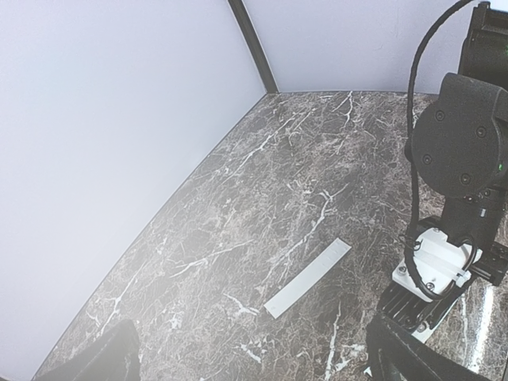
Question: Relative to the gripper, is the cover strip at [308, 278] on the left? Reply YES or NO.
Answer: NO

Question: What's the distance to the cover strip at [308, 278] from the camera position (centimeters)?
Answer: 36.9 centimeters

